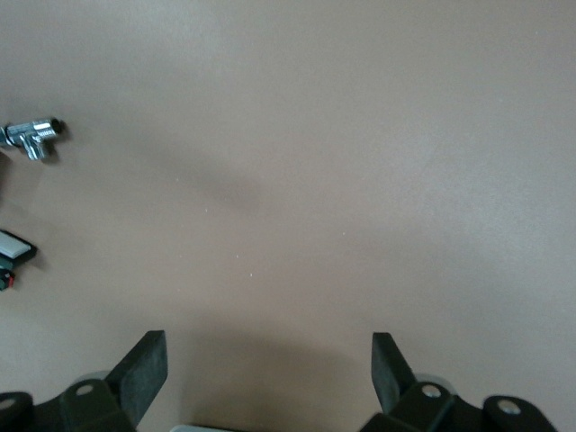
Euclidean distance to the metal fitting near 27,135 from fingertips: 332 millimetres
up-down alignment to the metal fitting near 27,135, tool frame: 129 millimetres up
